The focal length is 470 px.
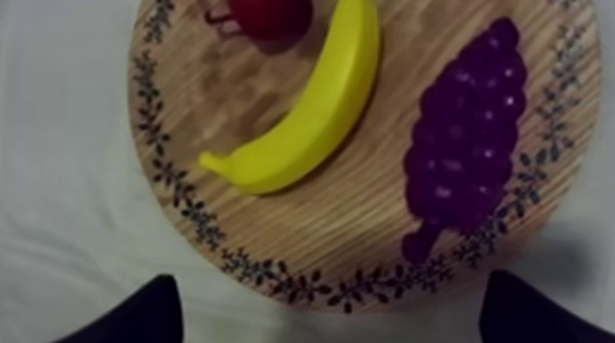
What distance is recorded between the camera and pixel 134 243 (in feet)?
1.195

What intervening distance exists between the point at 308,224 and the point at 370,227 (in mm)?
41

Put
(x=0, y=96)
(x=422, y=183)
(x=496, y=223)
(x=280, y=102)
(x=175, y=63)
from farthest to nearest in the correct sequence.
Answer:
(x=0, y=96) > (x=175, y=63) > (x=280, y=102) > (x=496, y=223) > (x=422, y=183)

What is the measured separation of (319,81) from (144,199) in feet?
0.596

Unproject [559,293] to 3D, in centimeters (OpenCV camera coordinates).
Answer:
(15.5, 7.4, 25.2)

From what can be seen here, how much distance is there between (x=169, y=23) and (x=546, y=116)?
27.0 centimetres

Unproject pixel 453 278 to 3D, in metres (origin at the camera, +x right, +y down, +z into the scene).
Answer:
(0.087, 0.063, 0.265)

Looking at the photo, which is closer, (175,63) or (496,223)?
(496,223)

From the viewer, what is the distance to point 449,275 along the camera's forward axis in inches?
10.48

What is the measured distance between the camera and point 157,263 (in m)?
0.357

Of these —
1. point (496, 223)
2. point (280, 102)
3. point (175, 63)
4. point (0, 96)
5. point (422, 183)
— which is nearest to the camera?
point (422, 183)

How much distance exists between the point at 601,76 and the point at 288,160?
0.646ft

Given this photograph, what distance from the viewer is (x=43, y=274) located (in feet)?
1.354

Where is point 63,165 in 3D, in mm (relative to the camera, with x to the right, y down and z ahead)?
(-225, -8, 392)

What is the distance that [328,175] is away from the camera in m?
0.302

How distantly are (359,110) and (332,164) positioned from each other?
4.5 cm

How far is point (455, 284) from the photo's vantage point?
264 millimetres

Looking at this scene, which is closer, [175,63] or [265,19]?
[265,19]

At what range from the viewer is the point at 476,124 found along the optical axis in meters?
0.210

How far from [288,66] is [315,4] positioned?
46mm

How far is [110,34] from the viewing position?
14.46 inches

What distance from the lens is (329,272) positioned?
29.7 cm

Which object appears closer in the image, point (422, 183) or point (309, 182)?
point (422, 183)
